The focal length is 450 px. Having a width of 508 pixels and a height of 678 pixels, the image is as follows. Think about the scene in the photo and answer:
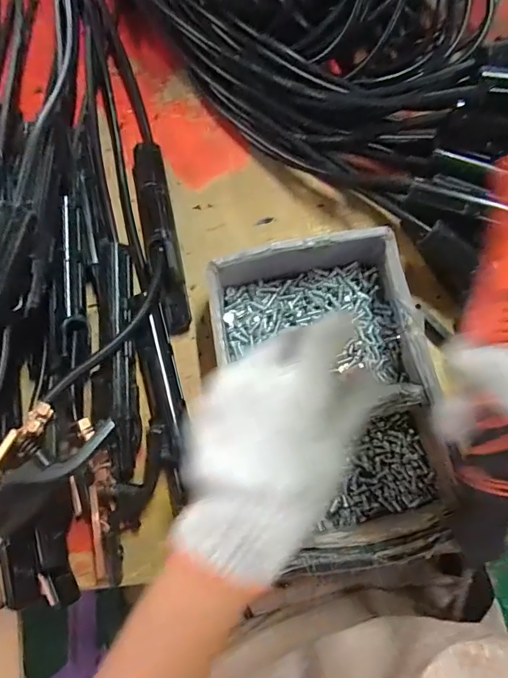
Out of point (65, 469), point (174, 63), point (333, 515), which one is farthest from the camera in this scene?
point (174, 63)

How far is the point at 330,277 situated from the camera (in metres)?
0.44

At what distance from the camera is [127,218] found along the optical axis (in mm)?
462

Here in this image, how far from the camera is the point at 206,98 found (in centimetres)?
51.0

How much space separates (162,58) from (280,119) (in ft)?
0.54

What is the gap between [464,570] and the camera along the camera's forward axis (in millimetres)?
412

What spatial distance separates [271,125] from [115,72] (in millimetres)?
192

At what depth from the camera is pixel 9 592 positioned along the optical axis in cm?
29.0

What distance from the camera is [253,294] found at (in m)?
0.43

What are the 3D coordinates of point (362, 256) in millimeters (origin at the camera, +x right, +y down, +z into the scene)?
(106, -81, 441)

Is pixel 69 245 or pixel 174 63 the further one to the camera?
pixel 174 63

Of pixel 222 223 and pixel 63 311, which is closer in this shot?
pixel 63 311

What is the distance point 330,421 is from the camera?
0.24 metres

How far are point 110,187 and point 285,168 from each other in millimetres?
185

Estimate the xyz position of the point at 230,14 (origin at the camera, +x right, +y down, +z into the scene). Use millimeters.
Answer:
(-24, -332, 465)

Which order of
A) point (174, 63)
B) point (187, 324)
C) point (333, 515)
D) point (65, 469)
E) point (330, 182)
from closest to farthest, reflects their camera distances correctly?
point (65, 469), point (333, 515), point (187, 324), point (330, 182), point (174, 63)

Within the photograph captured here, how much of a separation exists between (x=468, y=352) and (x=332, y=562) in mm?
187

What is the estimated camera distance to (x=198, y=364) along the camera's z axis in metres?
0.42

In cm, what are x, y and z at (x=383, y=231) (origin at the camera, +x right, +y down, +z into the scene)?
(11.3, -9.3, 39.5)

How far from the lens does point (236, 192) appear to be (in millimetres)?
474

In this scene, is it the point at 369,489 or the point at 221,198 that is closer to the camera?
the point at 369,489

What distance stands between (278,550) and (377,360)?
0.23 metres

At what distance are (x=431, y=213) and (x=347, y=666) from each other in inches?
13.76
